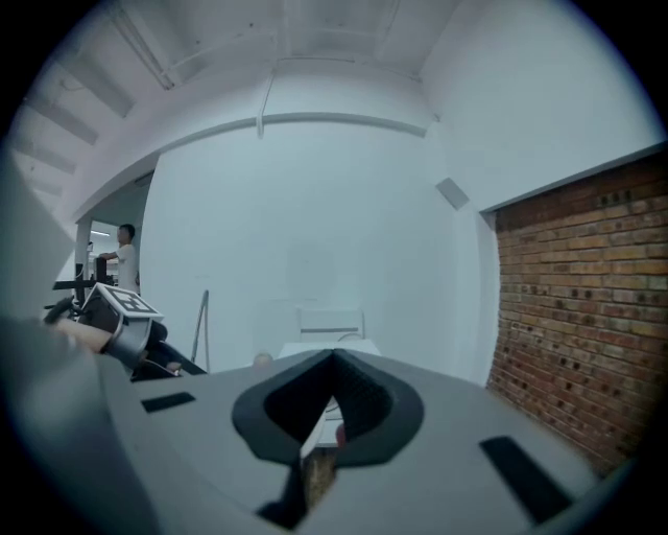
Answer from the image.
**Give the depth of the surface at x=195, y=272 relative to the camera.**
The camera is 75.6 cm from the surface at x=195, y=272.

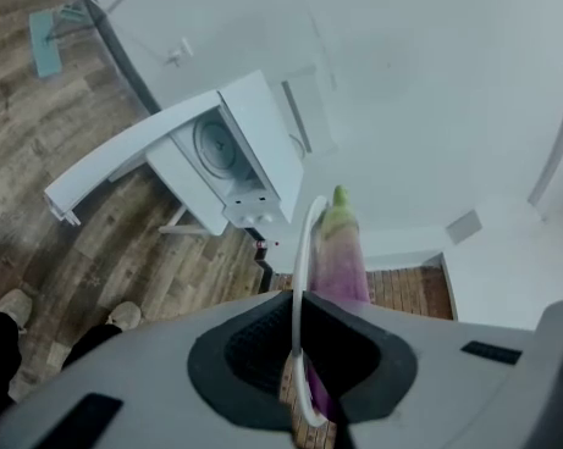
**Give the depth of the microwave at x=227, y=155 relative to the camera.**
The camera is 63.2 cm from the microwave at x=227, y=155.

